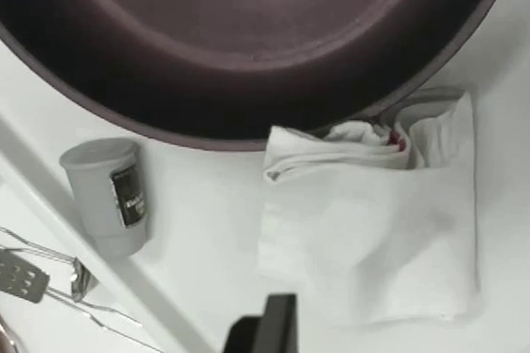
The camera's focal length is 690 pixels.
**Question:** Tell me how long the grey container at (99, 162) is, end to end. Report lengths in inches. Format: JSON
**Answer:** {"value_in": 2.9}

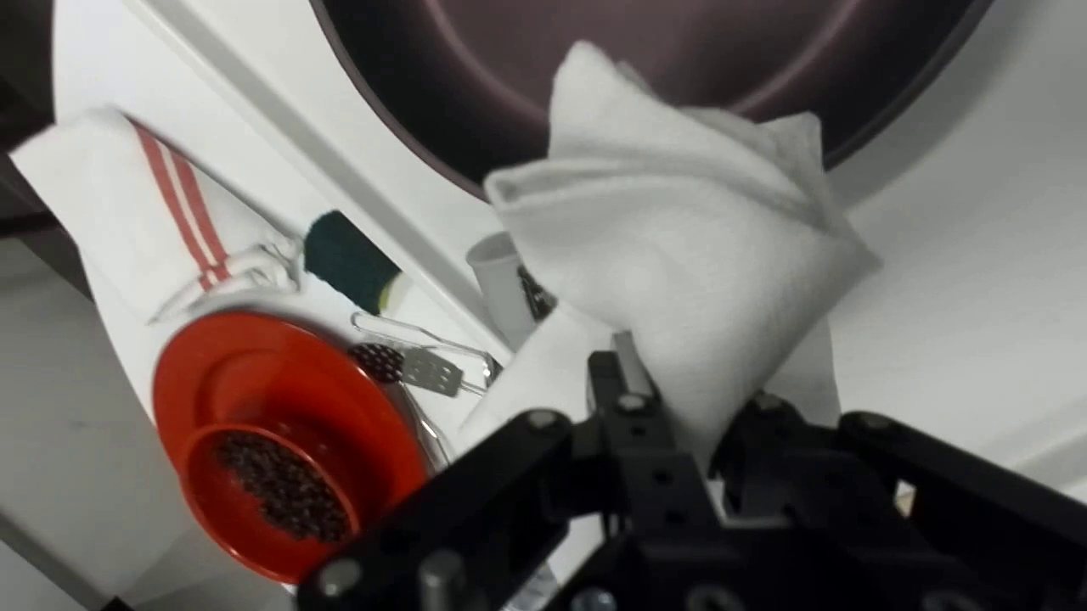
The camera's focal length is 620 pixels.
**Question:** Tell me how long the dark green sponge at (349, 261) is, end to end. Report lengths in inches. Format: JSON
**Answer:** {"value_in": 2.6}

